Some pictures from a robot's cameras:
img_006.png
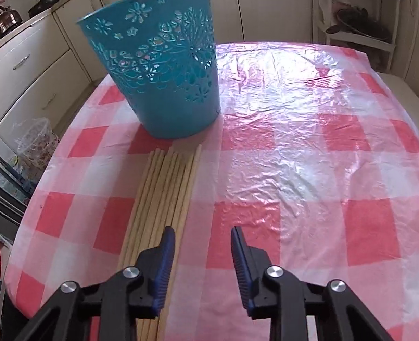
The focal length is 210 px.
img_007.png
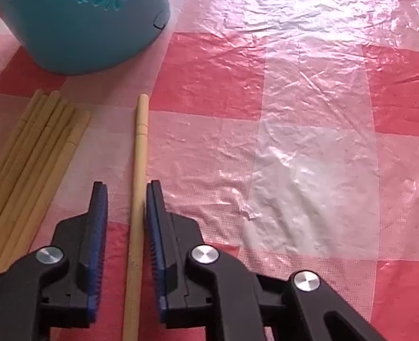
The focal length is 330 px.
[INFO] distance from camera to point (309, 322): 7 centimetres
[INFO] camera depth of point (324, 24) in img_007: 17 centimetres
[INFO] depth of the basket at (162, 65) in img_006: 15 centimetres
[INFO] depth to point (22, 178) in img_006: 57 centimetres
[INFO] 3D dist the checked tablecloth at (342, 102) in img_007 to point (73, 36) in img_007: 14 centimetres
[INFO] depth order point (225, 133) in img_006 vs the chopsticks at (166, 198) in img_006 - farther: point (225, 133) in img_006
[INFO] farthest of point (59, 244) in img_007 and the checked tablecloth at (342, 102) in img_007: the checked tablecloth at (342, 102) in img_007
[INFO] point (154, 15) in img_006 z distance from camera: 12 centimetres
